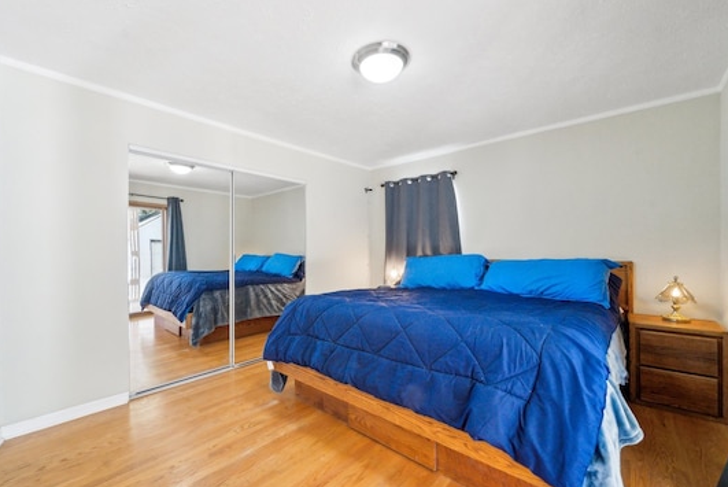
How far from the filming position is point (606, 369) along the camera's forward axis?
134 cm

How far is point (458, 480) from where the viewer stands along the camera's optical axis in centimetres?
156

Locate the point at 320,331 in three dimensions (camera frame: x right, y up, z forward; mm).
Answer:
(-289, -557, 2043)

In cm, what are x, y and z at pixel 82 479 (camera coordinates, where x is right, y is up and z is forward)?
(-135, -113, 149)

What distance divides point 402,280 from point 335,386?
163 cm

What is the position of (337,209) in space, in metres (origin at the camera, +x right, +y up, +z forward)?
(-0.35, 0.44, 4.04)

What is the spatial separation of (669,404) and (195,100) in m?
3.94

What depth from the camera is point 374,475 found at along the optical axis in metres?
1.59

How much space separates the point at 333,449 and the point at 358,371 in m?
0.45

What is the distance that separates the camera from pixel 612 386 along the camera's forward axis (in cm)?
136

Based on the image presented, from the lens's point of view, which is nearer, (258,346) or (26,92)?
(26,92)

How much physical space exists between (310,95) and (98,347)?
92.1 inches

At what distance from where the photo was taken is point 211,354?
2977 mm

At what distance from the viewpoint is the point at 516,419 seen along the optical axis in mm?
1298

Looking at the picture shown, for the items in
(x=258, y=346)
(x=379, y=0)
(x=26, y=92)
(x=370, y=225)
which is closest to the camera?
(x=379, y=0)

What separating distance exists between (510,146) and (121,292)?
12.2 feet

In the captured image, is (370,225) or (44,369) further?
(370,225)

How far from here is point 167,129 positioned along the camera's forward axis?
248 cm

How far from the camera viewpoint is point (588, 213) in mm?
2956

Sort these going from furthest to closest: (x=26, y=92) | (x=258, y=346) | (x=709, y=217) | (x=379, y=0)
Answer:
(x=258, y=346) > (x=709, y=217) > (x=26, y=92) > (x=379, y=0)

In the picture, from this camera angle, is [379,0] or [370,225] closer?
[379,0]

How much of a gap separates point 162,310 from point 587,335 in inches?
118

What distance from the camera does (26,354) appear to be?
185cm
